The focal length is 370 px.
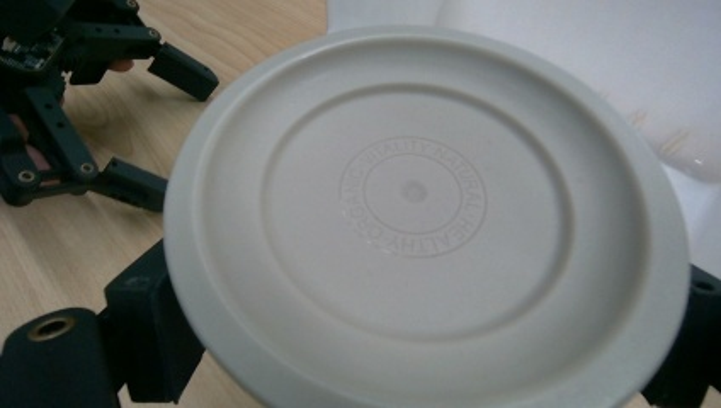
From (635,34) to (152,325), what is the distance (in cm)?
27.6

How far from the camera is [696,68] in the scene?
204 mm

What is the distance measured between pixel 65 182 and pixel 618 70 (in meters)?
0.314

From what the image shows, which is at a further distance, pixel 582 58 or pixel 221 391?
pixel 582 58

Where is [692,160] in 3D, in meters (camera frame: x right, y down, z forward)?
(0.204, -0.026, 0.224)

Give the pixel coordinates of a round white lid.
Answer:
[425,211]

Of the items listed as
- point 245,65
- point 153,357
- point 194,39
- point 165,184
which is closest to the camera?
point 153,357

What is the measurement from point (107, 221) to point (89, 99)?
120 mm

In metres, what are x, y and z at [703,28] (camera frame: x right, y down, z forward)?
(0.181, -0.093, 0.195)

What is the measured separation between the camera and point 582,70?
0.243 metres

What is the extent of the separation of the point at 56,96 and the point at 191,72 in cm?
8.2

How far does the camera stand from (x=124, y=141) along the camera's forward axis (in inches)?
9.66

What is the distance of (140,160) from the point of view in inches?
9.31

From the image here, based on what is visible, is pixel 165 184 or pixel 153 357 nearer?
pixel 153 357

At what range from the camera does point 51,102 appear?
0.574 ft

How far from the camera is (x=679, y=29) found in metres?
0.201

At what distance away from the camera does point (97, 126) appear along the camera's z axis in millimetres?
253

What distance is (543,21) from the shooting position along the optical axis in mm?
245
